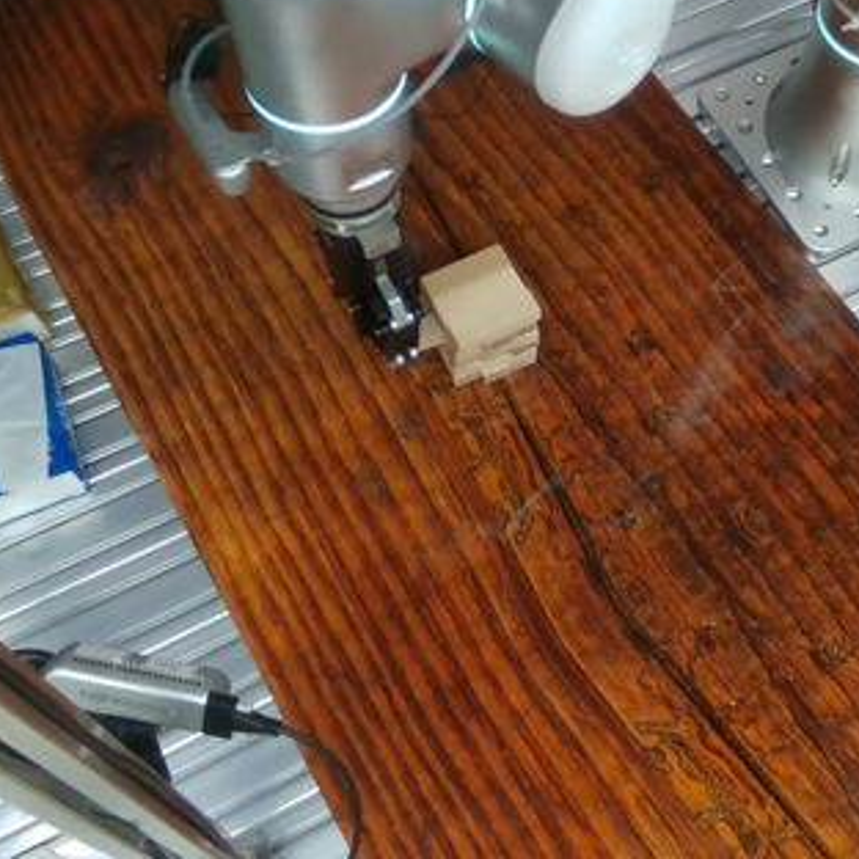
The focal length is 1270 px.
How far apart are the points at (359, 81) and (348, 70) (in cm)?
1.4
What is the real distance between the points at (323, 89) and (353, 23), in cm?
4.9
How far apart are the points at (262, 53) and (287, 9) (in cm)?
4.4
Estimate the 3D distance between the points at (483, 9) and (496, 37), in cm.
1.7
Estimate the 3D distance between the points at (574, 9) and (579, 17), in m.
0.005
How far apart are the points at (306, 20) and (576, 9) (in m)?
0.148
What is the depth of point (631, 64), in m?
0.737
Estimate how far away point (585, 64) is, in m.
0.707
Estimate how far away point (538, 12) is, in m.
0.702
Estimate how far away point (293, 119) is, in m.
0.765
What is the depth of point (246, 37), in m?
0.718
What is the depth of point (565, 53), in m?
0.701
